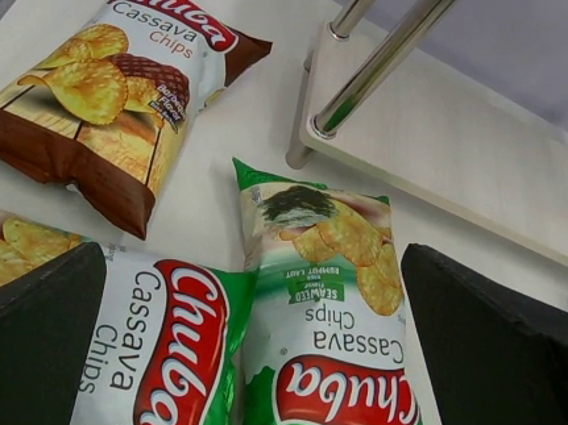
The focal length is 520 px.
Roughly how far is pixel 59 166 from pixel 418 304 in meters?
0.33

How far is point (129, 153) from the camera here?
0.40 meters

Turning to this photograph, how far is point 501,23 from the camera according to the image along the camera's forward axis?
75.6 cm

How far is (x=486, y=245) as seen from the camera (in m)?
0.66

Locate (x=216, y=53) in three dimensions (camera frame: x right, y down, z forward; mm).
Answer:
(-64, -153, 484)

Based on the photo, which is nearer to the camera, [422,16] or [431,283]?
[431,283]

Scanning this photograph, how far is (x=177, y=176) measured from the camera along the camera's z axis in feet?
1.62

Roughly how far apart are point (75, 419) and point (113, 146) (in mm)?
196

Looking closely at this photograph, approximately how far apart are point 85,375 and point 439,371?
0.782ft

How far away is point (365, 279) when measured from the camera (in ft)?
1.42

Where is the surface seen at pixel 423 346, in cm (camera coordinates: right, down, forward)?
(3.7, 3.6, 14.0)

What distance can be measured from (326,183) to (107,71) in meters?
0.27

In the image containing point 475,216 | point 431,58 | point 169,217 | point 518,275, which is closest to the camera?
point 169,217

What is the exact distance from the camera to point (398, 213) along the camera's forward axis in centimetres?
61.0

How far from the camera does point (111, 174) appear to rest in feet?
1.28

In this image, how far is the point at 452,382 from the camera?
0.392ft

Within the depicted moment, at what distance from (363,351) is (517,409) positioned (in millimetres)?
321

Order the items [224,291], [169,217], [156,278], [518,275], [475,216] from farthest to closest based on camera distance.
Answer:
1. [518,275]
2. [475,216]
3. [169,217]
4. [224,291]
5. [156,278]

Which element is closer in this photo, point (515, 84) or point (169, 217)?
point (169, 217)

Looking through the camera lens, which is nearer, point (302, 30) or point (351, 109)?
point (351, 109)

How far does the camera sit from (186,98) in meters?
0.45

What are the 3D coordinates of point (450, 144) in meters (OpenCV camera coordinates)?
(0.195, -0.081, 0.609)

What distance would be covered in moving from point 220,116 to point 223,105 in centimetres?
1.6
